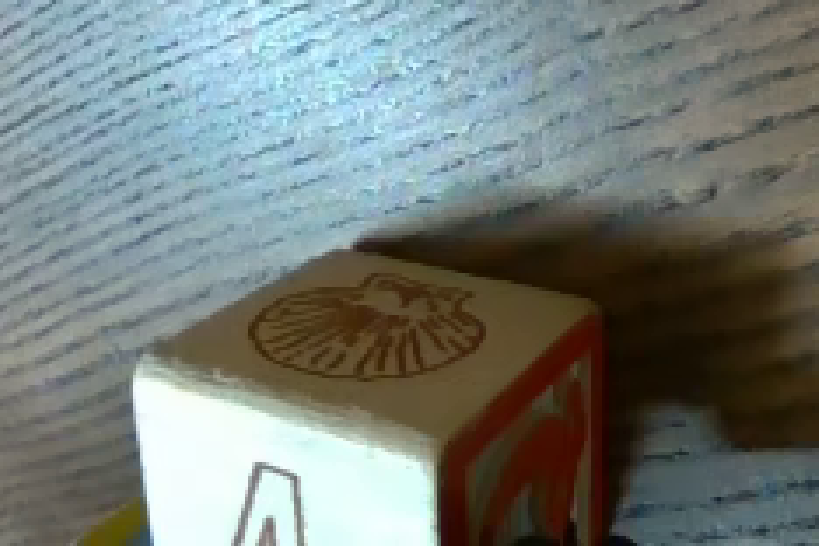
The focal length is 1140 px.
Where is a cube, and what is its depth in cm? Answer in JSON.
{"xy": [372, 404], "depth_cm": 8.7}
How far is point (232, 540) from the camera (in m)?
0.093
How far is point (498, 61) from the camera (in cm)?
10.5
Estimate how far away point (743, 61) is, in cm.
9.4
